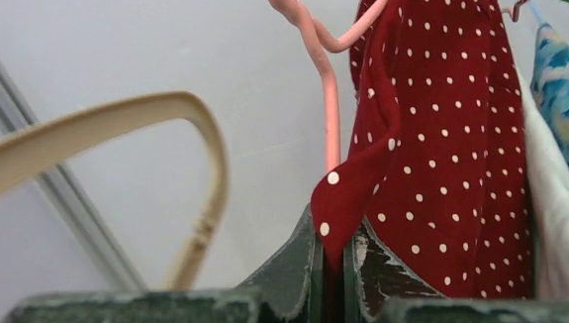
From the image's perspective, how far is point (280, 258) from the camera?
96 millimetres

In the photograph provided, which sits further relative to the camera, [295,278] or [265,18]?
[265,18]

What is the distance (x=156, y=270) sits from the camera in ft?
2.329

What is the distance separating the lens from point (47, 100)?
578 millimetres

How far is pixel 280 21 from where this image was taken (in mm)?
522

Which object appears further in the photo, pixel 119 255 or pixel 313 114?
pixel 119 255

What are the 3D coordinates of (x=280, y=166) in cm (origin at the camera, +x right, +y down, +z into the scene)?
(-0.3, 0.8, 61.6)

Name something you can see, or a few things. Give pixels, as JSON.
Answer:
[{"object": "pink hanger", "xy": [327, 87]}, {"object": "skirt", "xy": [440, 117]}]

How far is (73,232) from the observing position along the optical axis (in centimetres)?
64.4

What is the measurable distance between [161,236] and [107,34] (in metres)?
0.301

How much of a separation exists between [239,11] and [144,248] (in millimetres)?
389

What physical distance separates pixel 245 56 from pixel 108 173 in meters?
0.257

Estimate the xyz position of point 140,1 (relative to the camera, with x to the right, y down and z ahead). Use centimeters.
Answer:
(-16.4, -18.5, 51.7)

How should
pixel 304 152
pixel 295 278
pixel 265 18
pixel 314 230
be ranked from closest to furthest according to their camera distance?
pixel 295 278 → pixel 314 230 → pixel 265 18 → pixel 304 152

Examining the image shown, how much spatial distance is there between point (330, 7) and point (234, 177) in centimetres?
26.9

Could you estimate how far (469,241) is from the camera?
0.160m

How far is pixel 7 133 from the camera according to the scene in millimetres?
577

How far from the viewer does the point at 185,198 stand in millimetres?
644
